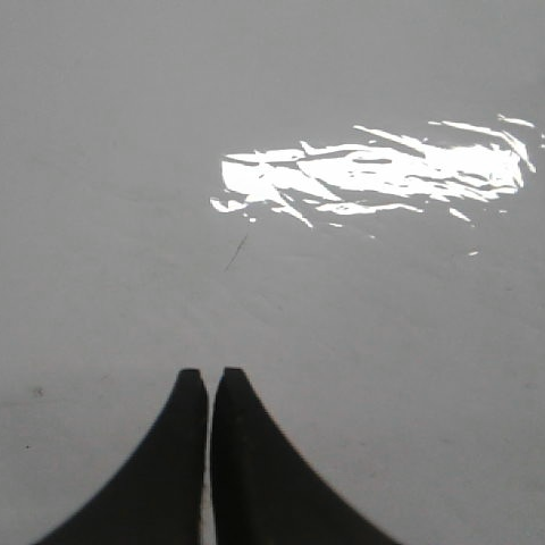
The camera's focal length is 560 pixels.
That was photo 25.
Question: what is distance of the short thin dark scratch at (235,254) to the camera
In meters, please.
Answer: 0.212 metres

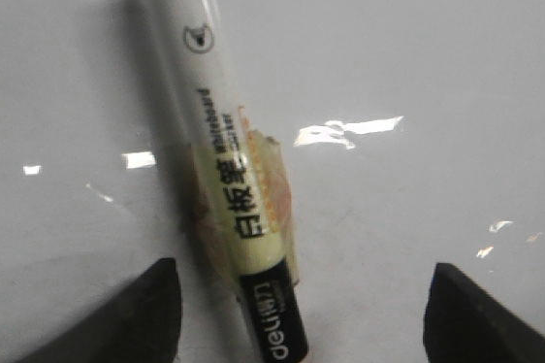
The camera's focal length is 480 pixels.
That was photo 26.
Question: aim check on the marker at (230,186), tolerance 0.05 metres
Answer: yes

